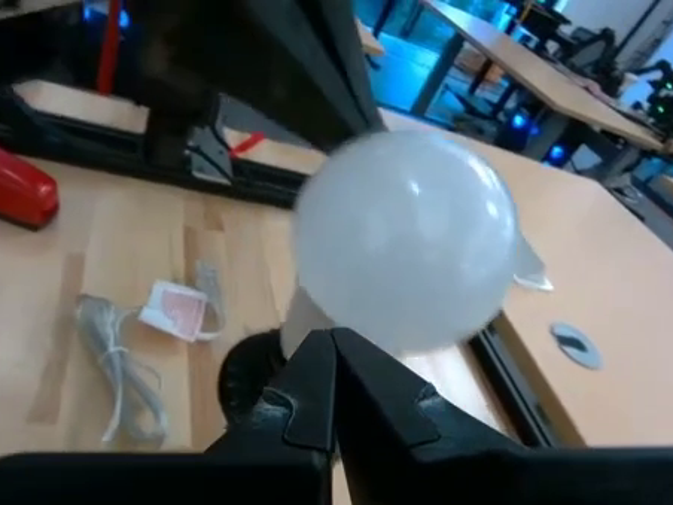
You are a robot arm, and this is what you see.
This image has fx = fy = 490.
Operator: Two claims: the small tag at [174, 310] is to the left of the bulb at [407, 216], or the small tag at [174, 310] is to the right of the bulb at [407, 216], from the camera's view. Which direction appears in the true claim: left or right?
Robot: left
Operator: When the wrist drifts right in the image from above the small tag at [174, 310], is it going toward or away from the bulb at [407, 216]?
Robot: toward
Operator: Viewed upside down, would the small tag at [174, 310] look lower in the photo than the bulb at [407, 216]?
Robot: no
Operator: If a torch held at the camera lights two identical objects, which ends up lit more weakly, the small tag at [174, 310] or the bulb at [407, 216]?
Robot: the small tag
